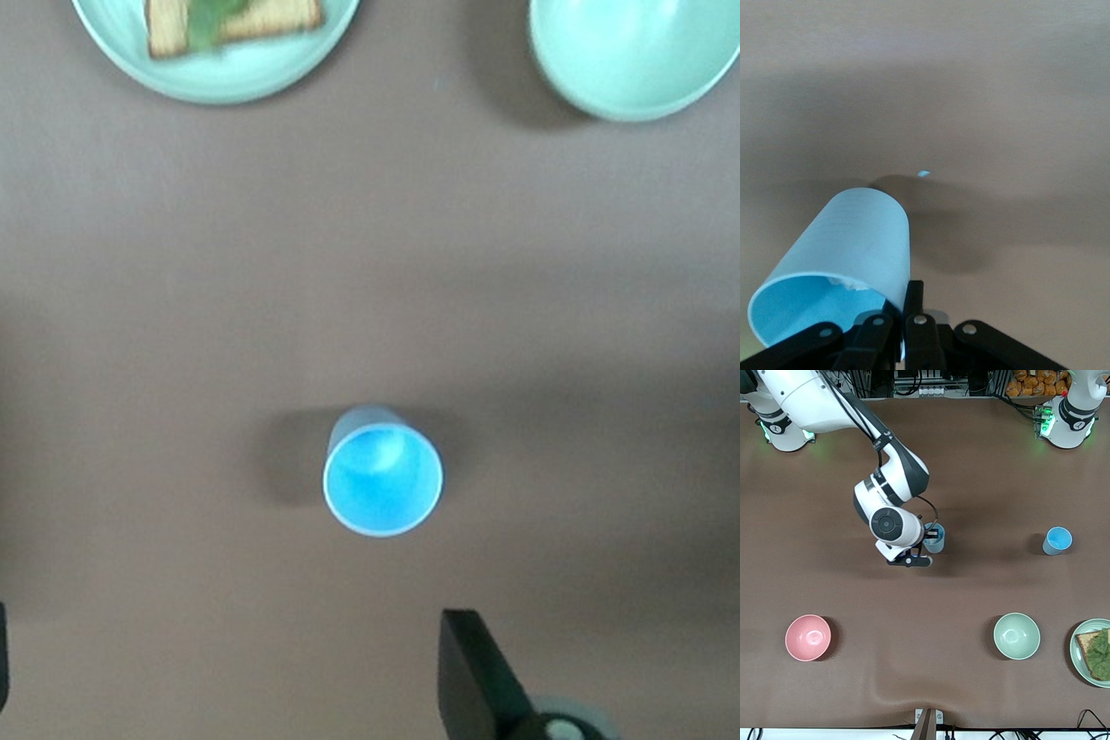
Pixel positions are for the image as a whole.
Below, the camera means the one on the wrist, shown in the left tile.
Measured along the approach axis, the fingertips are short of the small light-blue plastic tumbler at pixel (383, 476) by 0.386 m.
